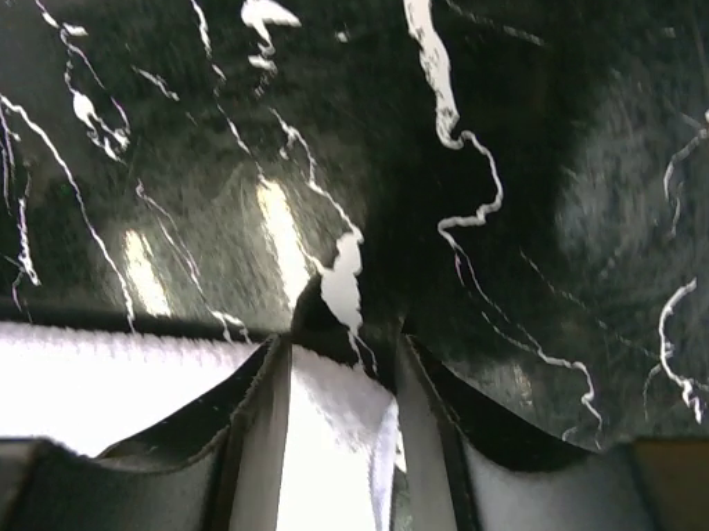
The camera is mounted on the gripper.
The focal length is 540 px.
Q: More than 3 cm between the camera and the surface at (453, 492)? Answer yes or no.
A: yes
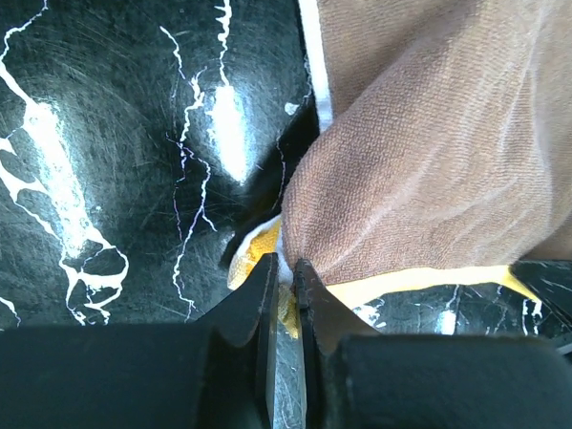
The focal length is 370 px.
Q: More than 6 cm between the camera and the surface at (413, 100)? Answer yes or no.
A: yes
